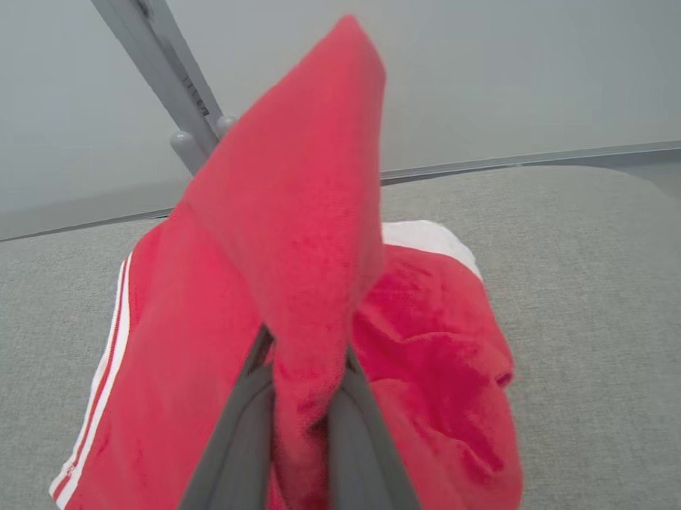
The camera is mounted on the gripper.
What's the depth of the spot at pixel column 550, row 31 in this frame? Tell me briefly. Measured from the camera, the spot at pixel column 550, row 31 is 43.0 cm away.
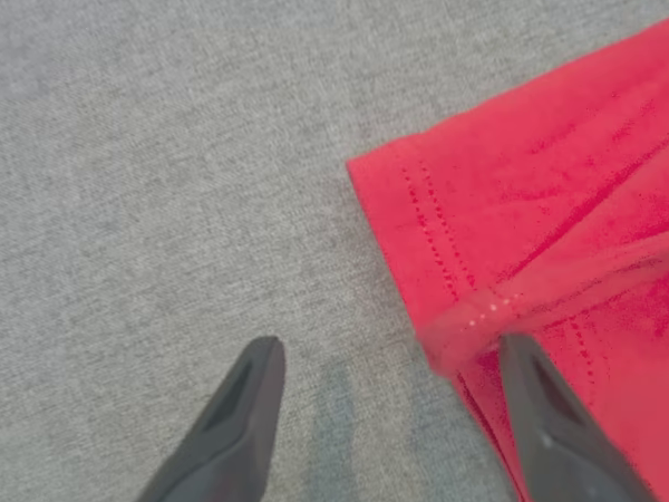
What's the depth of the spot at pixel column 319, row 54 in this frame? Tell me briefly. Measured from the camera, the spot at pixel column 319, row 54 is 16.6 cm away.
